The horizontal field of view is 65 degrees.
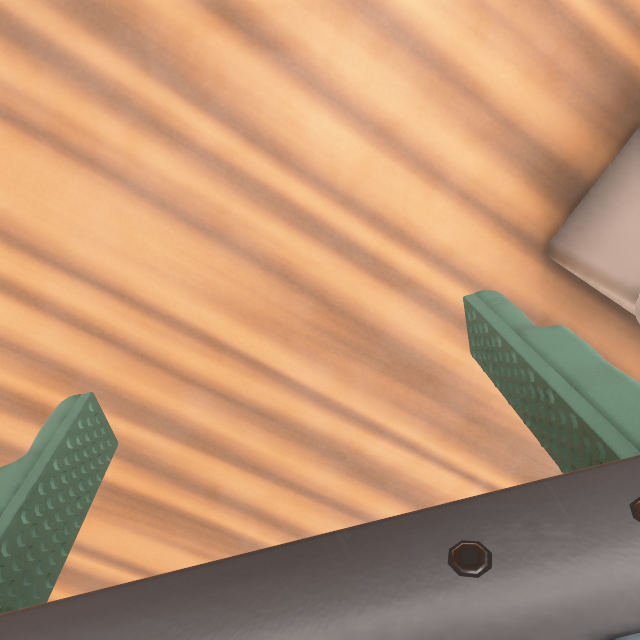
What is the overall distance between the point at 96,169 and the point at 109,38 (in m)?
0.058

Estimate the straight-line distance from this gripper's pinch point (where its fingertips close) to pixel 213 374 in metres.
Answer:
0.153

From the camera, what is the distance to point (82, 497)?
0.420 ft

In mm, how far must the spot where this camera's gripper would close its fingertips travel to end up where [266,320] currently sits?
134

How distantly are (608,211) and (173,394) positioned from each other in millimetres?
252

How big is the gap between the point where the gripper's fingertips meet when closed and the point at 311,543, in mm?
91

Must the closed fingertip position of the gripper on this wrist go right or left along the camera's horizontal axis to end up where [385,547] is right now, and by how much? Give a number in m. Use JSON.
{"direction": "right", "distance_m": 0.018}

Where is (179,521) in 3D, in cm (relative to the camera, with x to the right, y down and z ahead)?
(-9.3, 13.4, 33.5)

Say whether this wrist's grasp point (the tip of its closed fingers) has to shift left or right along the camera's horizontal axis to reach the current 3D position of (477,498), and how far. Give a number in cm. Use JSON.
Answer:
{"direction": "right", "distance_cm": 3.0}

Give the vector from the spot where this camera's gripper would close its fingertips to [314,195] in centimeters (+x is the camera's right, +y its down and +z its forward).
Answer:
(0.8, -7.9, 10.7)

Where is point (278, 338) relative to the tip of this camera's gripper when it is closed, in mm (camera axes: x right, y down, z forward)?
(-13, -5, 137)

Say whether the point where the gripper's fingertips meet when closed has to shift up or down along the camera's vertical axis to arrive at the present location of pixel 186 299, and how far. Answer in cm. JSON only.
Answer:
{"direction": "up", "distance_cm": 2.7}

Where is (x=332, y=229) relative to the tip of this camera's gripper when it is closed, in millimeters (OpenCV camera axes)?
(17, -63, 115)

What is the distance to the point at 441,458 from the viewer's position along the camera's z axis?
1.094ft

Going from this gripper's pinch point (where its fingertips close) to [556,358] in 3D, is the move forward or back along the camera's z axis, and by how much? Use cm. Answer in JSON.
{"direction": "back", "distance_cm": 4.6}

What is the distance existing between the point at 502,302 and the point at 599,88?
0.183 m

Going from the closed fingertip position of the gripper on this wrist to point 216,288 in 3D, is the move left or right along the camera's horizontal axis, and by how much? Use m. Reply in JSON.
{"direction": "left", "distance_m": 0.046}

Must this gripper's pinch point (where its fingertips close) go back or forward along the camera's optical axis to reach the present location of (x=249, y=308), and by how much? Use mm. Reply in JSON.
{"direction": "forward", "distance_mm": 128}

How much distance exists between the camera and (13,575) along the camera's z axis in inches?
3.90

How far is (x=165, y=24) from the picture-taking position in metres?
0.224
